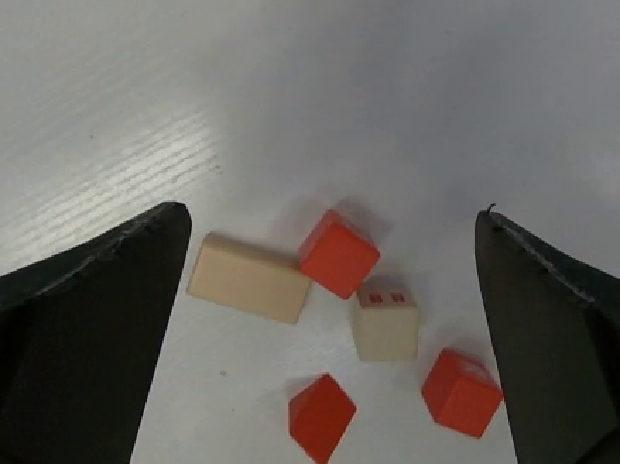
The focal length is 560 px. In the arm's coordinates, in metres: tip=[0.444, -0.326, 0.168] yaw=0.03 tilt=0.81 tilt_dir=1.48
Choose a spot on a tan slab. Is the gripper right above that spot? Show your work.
Tan slab: pixel (239, 275)
Where the gripper would land: (303, 167)
Error right in the picture ~ -0.033 m
Error up in the picture ~ -0.054 m
Picture right, in the arm's axes = (cos(yaw), sin(yaw)) = (cos(0.03), sin(0.03)) = (1.000, 0.030)
Picture up, in the arm's axes = (-sin(yaw), cos(yaw)) = (-0.030, 1.000)
Move = error right * picture right + error up * picture up = -0.033 * (1.000, 0.030) + (-0.054) * (-0.030, 1.000) = (-0.031, -0.055) m
Goal = tip + move = (0.444, -0.326) + (-0.031, -0.055) = (0.413, -0.381) m
Distance to move = sqrt((-0.031)**2 + (-0.055)**2) = 0.063 m
Lined up (within 0.02 m)? 0.063 >= 0.02, so no
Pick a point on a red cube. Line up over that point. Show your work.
Red cube: pixel (339, 257)
Where the gripper would land: (303, 167)
Error right in the picture ~ 0.017 m
Error up in the picture ~ -0.042 m
Picture right, in the arm's axes = (cos(yaw), sin(yaw)) = (cos(0.03), sin(0.03)) = (1.000, 0.030)
Picture up, in the arm's axes = (-sin(yaw), cos(yaw)) = (-0.030, 1.000)
Move = error right * picture right + error up * picture up = 0.017 * (1.000, 0.030) + (-0.042) * (-0.030, 1.000) = (0.018, -0.041) m
Goal = tip + move = (0.444, -0.326) + (0.018, -0.041) = (0.462, -0.367) m
Distance to move = sqrt(0.018**2 + (-0.041)**2) = 0.045 m
Lined up before the move (within 0.02 m)? 0.045 >= 0.02, so no
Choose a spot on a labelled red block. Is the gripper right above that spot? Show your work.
Labelled red block: pixel (461, 392)
Where the gripper would land: (303, 167)
Error right in the picture ~ 0.082 m
Error up in the picture ~ -0.116 m
Picture right, in the arm's axes = (cos(yaw), sin(yaw)) = (cos(0.03), sin(0.03)) = (1.000, 0.030)
Picture up, in the arm's axes = (-sin(yaw), cos(yaw)) = (-0.030, 1.000)
Move = error right * picture right + error up * picture up = 0.082 * (1.000, 0.030) + (-0.116) * (-0.030, 1.000) = (0.085, -0.114) m
Goal = tip + move = (0.444, -0.326) + (0.085, -0.114) = (0.529, -0.440) m
Distance to move = sqrt(0.085**2 + (-0.114)**2) = 0.142 m
Lined up (within 0.02 m)? 0.142 >= 0.02, so no
